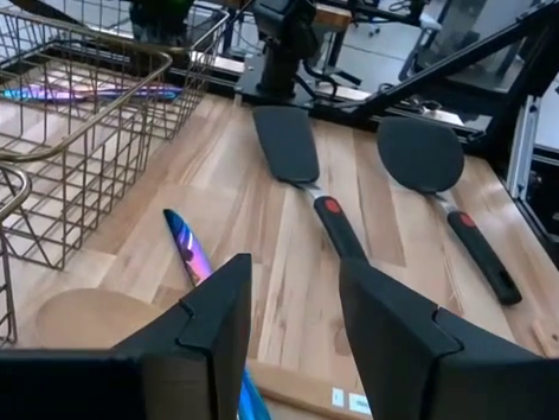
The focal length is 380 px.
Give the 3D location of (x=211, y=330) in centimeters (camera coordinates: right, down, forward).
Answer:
(-1.1, 2.0, 6.3)

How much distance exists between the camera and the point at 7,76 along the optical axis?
0.498 meters

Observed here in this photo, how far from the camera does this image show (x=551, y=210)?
0.707 m

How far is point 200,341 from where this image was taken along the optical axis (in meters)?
0.060

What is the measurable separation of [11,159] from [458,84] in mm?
644

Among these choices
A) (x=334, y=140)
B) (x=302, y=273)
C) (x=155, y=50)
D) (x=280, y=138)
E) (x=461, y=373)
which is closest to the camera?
(x=461, y=373)

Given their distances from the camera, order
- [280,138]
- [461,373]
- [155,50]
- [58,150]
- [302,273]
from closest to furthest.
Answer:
[461,373] < [58,150] < [302,273] < [155,50] < [280,138]

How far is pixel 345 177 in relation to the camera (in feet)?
1.712

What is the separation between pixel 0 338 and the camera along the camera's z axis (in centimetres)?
25.0

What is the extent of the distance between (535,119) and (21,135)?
0.702m

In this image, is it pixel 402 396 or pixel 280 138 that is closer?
pixel 402 396

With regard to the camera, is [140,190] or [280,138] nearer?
[140,190]

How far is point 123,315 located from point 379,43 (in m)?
3.627

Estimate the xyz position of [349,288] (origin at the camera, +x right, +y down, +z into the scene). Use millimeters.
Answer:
(17, 19, 95)

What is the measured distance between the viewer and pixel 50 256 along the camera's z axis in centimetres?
31.2

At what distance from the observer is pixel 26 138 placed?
0.433 metres

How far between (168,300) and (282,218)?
0.530 ft

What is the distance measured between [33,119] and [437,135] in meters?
0.542

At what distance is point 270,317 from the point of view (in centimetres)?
31.8

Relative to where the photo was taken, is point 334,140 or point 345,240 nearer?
point 345,240

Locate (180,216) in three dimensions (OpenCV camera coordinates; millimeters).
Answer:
(-102, 7, 391)

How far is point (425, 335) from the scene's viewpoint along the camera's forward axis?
0.065 meters

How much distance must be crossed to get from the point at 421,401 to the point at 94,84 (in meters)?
0.618
